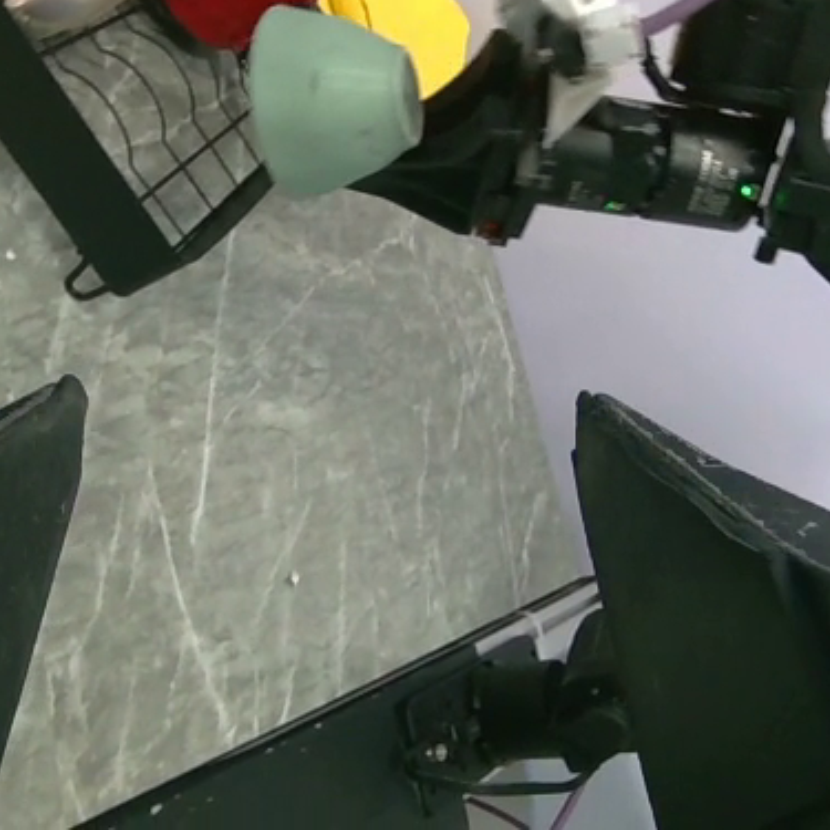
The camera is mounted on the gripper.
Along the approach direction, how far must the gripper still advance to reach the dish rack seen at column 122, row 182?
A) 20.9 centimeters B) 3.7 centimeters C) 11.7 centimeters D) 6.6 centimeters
A) 20.9 centimeters
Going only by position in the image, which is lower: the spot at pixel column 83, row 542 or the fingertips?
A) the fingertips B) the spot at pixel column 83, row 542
B) the spot at pixel column 83, row 542
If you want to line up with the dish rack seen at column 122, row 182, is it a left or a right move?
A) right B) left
B) left
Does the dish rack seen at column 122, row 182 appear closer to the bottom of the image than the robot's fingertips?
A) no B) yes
A) no
